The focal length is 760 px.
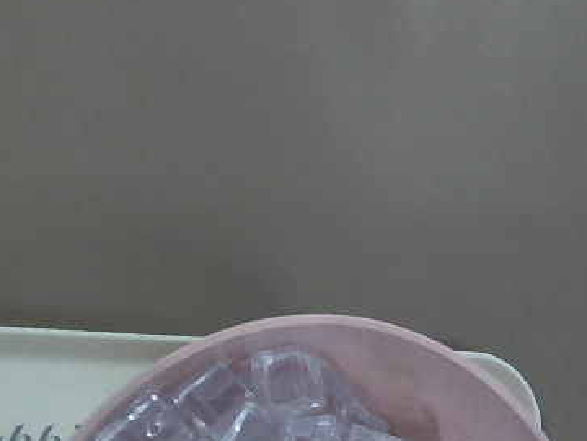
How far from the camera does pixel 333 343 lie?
26.7 centimetres

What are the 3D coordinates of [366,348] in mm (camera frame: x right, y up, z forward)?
(26, -46, 269)

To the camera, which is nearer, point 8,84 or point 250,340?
point 250,340

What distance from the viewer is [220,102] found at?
14.32 inches

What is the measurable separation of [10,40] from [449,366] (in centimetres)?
23.7

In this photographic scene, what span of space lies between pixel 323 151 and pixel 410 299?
0.273ft

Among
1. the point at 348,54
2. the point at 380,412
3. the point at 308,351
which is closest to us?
the point at 308,351

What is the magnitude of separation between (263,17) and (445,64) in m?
0.098

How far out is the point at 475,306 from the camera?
0.374m

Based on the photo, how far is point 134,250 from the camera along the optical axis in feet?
1.106

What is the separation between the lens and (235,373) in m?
0.262

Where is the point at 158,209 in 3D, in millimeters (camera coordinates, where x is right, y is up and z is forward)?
(-60, 5, 344)

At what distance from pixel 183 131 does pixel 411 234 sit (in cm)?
12.0

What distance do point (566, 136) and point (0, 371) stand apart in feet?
1.000

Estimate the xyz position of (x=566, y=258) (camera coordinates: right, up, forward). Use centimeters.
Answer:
(14.3, -2.0, 39.3)

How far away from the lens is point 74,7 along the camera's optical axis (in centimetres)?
35.6

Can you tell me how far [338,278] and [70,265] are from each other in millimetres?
121

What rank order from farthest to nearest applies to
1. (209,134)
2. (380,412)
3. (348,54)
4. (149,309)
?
(348,54)
(209,134)
(149,309)
(380,412)

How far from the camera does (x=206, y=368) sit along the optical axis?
25.3 centimetres

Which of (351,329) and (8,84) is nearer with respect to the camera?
(351,329)

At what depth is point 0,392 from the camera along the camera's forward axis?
0.308 meters

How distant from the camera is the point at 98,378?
319mm

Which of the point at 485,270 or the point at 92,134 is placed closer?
the point at 92,134
